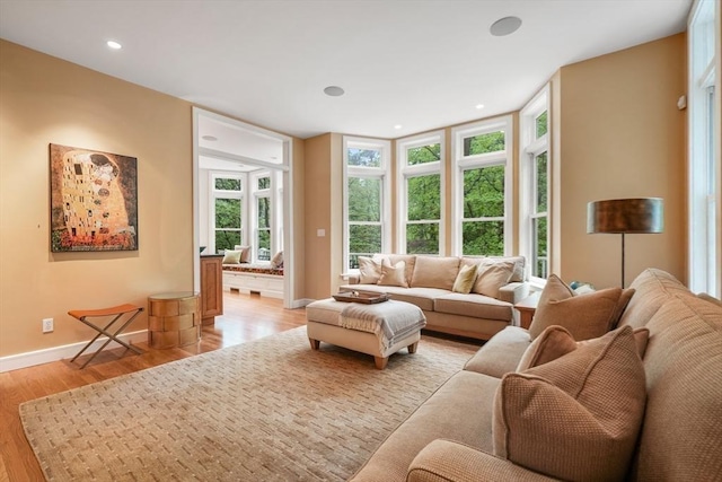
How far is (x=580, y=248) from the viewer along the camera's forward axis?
330cm

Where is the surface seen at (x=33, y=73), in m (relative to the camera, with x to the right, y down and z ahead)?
(-2.96, -1.51, 2.98)

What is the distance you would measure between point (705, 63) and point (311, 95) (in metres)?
3.59

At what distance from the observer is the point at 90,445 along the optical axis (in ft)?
6.06

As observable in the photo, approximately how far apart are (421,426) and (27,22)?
396 cm

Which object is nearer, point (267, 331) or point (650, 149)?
point (650, 149)

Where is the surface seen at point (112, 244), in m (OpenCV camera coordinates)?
(-2.62, 0.04, 3.48)

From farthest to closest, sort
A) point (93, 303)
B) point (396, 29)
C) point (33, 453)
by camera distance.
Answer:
point (93, 303), point (396, 29), point (33, 453)

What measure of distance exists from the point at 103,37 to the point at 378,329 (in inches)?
134

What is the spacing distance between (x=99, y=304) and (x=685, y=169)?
18.5ft

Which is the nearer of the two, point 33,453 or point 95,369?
point 33,453

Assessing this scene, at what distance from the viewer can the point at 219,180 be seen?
827 centimetres

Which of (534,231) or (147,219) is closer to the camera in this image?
(147,219)

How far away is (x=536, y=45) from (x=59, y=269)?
16.1 ft

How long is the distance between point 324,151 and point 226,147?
7.26 ft

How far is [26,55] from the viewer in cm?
294

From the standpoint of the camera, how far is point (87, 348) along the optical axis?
3215 mm

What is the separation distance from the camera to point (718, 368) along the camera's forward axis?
651mm

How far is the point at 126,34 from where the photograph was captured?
275 centimetres

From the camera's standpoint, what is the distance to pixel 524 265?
164 inches

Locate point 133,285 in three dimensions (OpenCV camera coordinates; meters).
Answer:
(-2.52, 0.49, 3.66)

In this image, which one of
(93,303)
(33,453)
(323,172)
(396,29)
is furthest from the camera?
(323,172)

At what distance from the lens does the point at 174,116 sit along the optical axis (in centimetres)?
397
